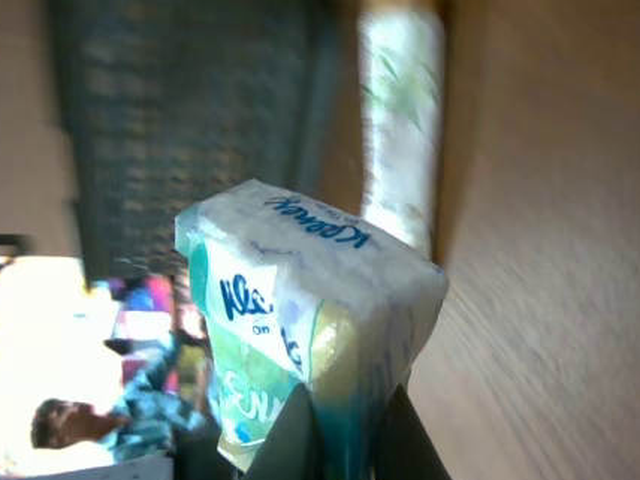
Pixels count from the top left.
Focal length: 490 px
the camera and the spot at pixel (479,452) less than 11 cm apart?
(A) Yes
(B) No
B

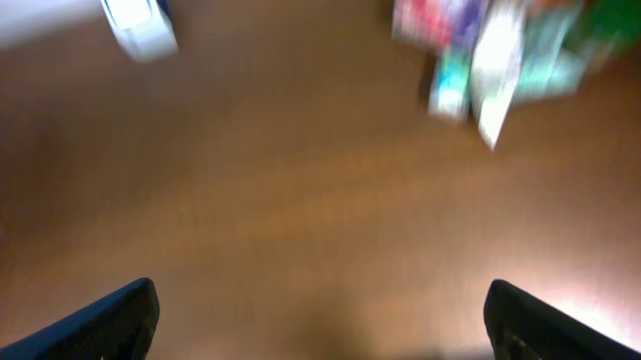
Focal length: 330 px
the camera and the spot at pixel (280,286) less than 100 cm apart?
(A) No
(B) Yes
B

